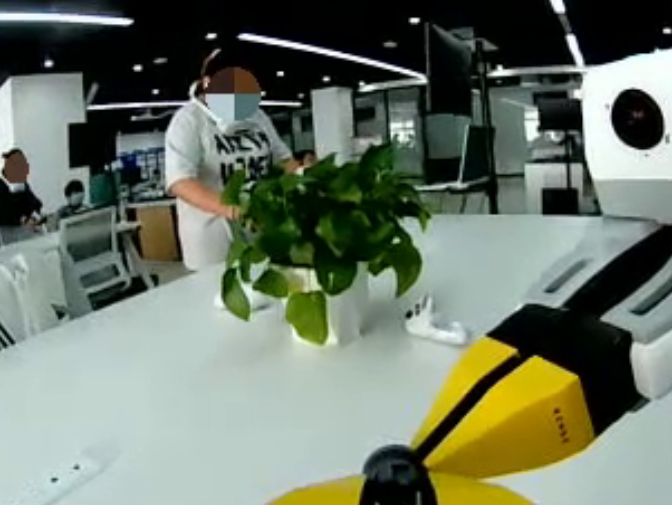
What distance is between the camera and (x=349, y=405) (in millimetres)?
549

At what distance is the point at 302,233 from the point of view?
68.1 centimetres

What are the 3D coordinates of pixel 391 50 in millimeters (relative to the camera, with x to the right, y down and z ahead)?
(628, -2452, 5319)

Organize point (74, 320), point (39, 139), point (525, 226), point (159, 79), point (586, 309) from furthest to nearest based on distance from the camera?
point (159, 79), point (39, 139), point (525, 226), point (74, 320), point (586, 309)

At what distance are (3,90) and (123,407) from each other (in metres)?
5.895

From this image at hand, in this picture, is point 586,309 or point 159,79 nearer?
point 586,309

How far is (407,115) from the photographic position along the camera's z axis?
558.6 centimetres

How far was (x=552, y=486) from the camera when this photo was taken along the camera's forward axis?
0.350 metres

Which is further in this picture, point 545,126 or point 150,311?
point 545,126

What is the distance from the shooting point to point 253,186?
2.360 feet

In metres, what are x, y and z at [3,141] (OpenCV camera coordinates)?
(-4.112, -1.376, 4.618)

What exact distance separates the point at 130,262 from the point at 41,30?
2976mm

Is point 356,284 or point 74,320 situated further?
point 74,320

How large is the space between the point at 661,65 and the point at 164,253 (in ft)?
16.403

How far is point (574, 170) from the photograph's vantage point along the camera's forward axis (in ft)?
12.434

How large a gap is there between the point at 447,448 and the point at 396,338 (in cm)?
62.9

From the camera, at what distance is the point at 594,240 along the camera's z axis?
0.169m

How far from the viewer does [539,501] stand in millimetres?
335

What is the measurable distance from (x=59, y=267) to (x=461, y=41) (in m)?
1.751

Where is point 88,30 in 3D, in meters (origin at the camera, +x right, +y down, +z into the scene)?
(-2.679, -2.347, 4.110)

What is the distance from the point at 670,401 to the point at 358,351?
17.61 inches

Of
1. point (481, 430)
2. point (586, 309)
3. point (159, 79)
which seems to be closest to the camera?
point (481, 430)

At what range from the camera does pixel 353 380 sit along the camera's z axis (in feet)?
2.002
